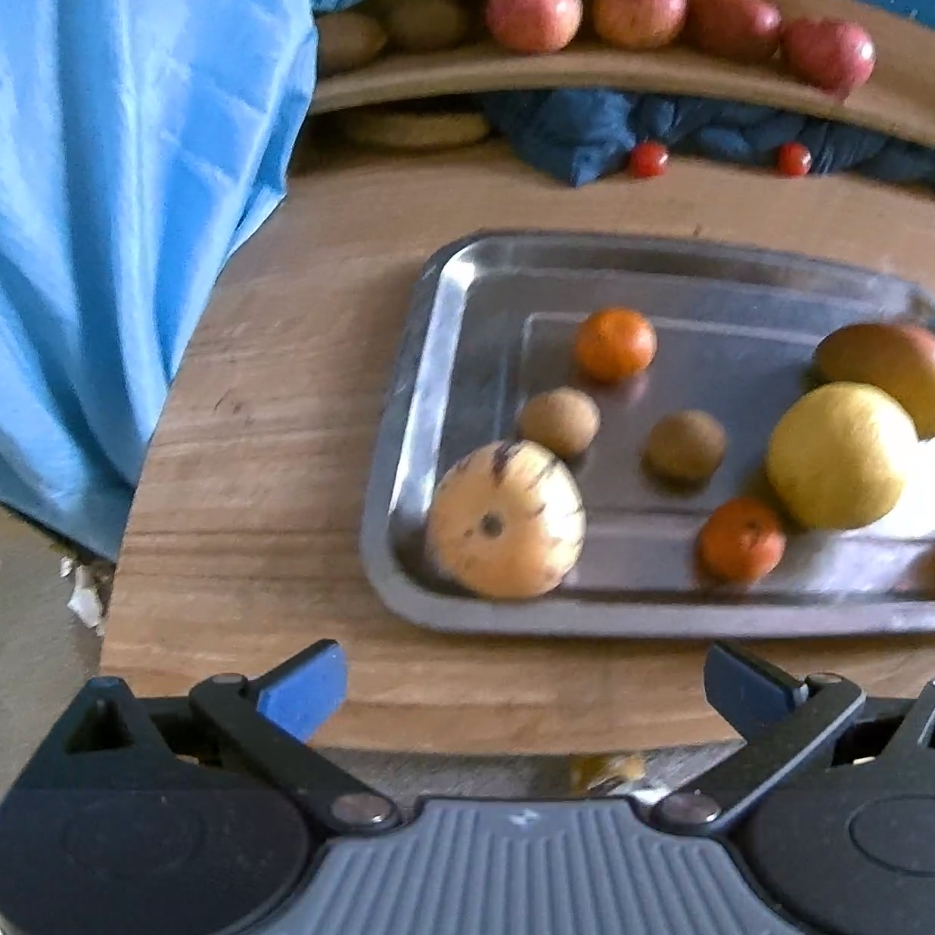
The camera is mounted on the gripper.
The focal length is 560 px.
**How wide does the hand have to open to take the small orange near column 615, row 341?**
3.6 cm

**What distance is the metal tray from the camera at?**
26.0 cm

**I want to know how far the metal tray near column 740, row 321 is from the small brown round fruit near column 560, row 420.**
12.4 cm

